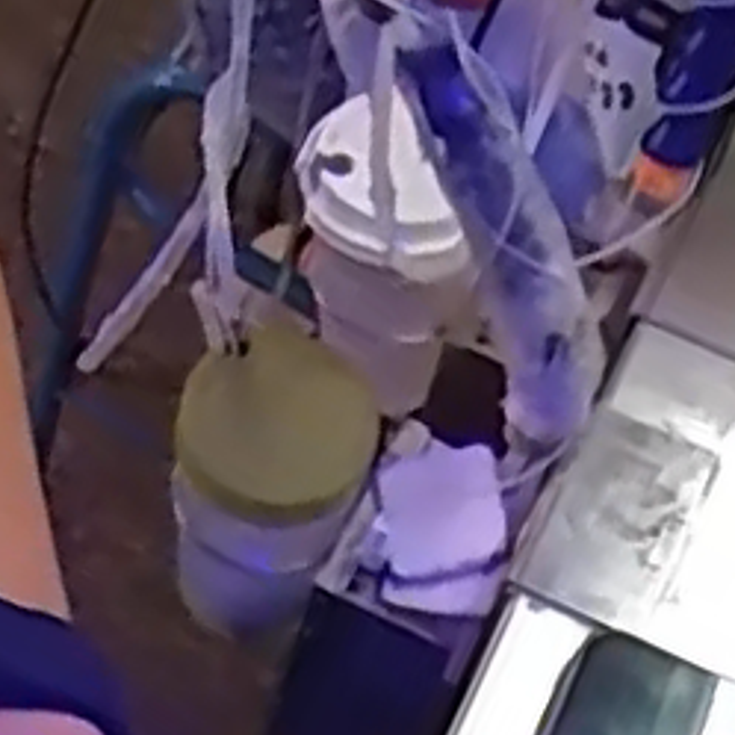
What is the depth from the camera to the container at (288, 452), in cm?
66.0
